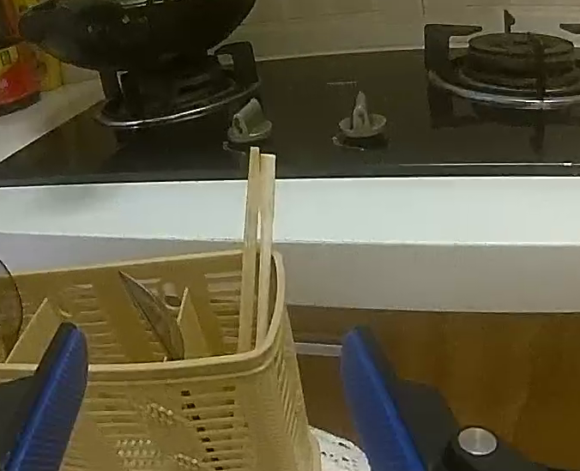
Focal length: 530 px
The z-distance from the camera to pixel (461, 448) is 0.08 m.
The range from the camera to pixel (220, 389) is 0.20 m.
Going straight from pixel (276, 81) to pixel (471, 33) covers 0.25 m.
The distance from the camera to pixel (490, 80) is 0.50 m.
The distance from the camera to pixel (471, 33) is 0.54 m.
The camera's distance to pixel (349, 141) is greater than its distance to pixel (552, 316) by 0.10 m.
Pixel (276, 81) sits 0.65 m from the camera.
Measured point to point, pixel (490, 80) and pixel (220, 389) are 0.44 m apart.
